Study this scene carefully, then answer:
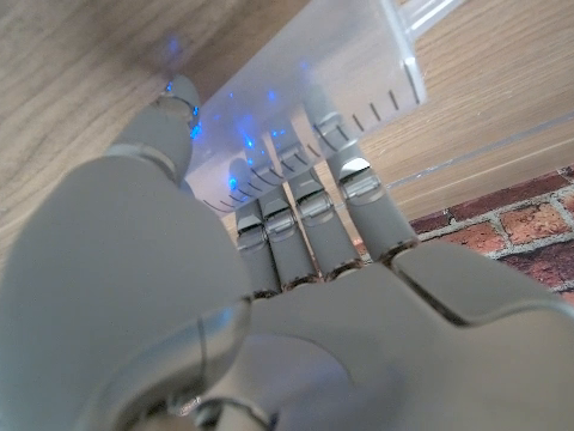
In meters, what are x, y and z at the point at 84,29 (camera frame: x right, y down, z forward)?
(-0.078, -0.065, 0.097)

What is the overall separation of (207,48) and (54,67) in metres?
0.064

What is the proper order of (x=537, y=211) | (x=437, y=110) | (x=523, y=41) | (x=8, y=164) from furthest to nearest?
1. (x=537, y=211)
2. (x=437, y=110)
3. (x=523, y=41)
4. (x=8, y=164)

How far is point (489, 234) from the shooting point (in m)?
0.520

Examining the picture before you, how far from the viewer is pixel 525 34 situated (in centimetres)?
17.8

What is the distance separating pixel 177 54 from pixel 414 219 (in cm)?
56.5

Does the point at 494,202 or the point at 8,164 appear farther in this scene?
the point at 494,202

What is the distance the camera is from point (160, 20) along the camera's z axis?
0.339ft

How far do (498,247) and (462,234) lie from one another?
0.181ft

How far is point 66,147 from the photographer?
143 millimetres

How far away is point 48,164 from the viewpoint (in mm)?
150

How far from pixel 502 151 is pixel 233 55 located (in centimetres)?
37.4

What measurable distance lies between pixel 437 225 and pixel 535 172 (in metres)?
0.167

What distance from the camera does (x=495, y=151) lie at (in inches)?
13.82

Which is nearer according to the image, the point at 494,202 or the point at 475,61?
the point at 475,61

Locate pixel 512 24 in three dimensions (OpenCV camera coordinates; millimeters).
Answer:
(128, -100, 167)

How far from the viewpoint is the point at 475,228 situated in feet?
1.749

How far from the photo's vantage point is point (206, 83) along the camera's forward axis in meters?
0.134

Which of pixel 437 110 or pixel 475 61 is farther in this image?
pixel 437 110

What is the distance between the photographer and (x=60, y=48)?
10.0cm

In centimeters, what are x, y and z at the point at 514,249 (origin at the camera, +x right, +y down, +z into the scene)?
(39.3, 5.5, 49.6)

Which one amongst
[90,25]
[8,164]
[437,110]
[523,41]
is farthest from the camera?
[437,110]

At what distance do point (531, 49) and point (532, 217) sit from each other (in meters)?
0.430
